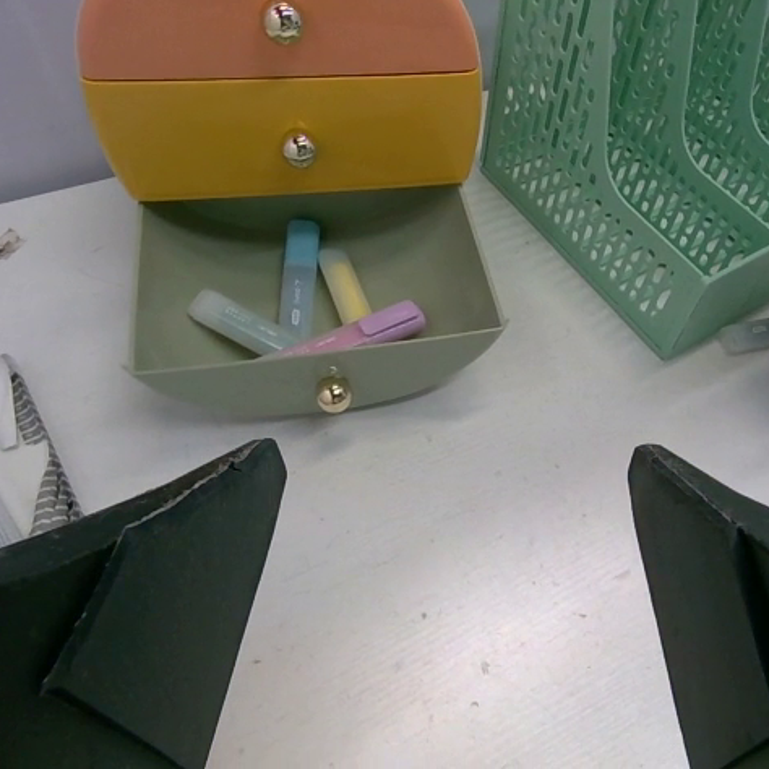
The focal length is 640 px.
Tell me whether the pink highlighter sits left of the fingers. yes
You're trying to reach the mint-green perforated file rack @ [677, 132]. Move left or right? For the mint-green perforated file rack, it's right.
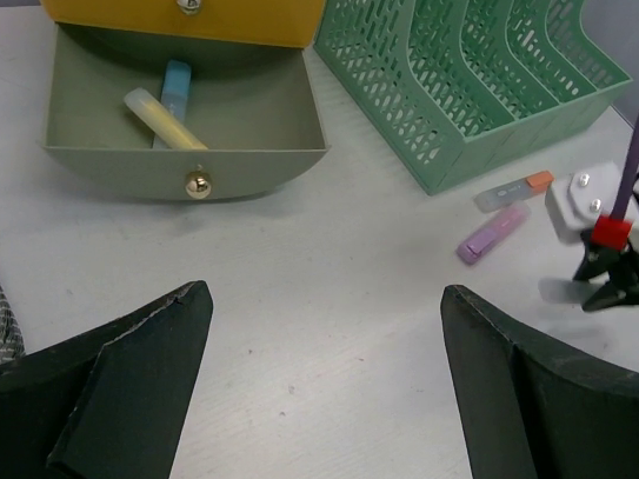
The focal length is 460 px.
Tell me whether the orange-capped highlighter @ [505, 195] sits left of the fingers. no
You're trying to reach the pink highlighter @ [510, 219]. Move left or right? For the pink highlighter @ [510, 219], it's right.
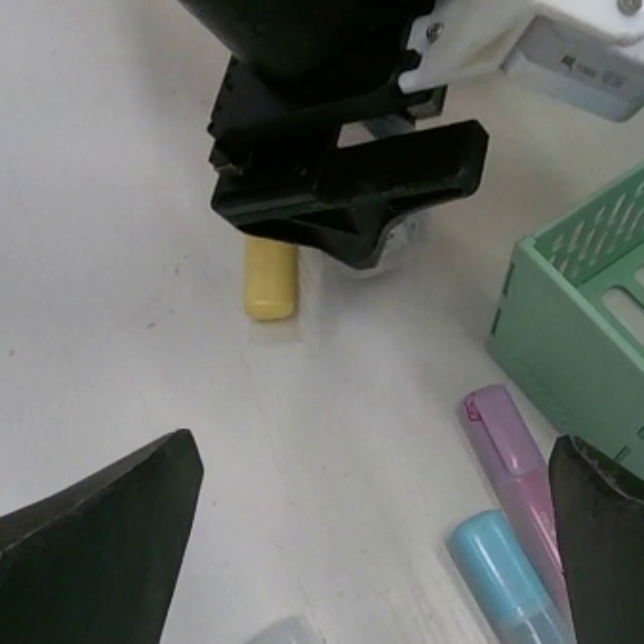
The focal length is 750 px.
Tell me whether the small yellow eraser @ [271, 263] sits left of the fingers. yes
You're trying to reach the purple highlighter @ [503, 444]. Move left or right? For the purple highlighter @ [503, 444], it's right.
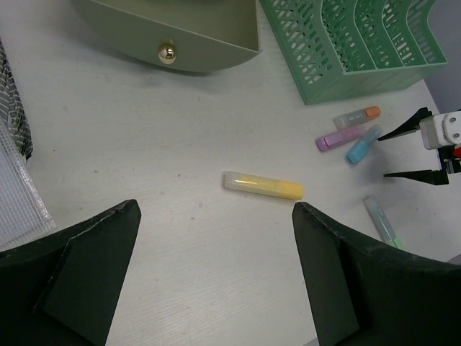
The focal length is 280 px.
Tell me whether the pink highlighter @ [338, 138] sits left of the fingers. no
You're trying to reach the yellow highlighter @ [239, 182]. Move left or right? For the yellow highlighter @ [239, 182], it's right.
